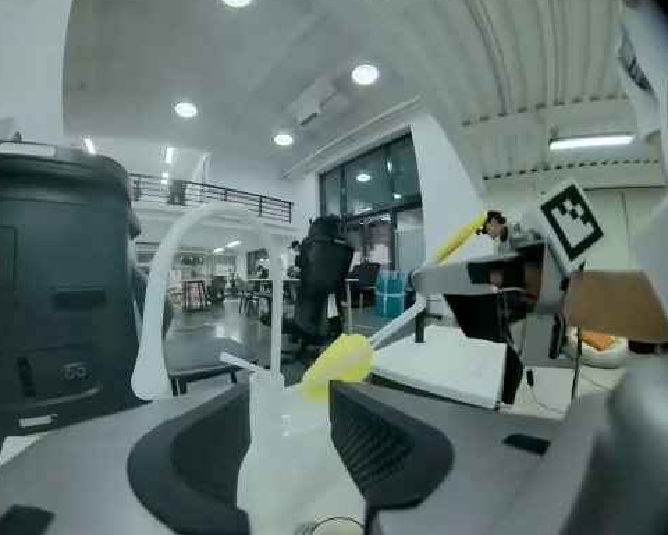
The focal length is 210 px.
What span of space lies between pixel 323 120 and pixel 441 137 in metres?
3.214

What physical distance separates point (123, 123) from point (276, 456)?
698.8cm

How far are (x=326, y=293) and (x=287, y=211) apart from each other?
7016mm

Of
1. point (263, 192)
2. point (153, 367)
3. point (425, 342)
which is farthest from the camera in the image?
point (263, 192)

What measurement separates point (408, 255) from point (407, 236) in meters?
0.533

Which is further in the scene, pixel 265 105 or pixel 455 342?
pixel 265 105

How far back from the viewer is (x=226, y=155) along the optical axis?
5.843 m

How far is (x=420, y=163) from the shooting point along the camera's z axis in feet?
15.933

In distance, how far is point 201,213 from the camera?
15.7 centimetres

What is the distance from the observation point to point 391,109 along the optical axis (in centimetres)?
470.8

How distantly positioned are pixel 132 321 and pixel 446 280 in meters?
0.657

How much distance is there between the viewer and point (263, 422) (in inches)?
10.29

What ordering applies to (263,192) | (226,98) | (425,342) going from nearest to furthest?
(425,342) < (226,98) < (263,192)

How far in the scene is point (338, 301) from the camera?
148.7 cm

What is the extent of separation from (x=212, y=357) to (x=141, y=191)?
6.158 metres

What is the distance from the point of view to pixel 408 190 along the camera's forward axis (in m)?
5.624

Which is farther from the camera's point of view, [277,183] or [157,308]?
[277,183]

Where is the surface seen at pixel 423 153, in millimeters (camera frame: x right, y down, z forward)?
(2238, -2734, 4780)

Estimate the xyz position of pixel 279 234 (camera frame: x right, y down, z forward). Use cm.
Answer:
(-197.4, -122.2, 742.0)

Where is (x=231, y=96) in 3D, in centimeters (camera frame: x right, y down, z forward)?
(-228.1, -430.7, 401.3)

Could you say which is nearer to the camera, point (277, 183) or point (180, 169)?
point (180, 169)

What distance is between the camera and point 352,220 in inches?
271.20

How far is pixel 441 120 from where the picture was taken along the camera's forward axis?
6.639 feet
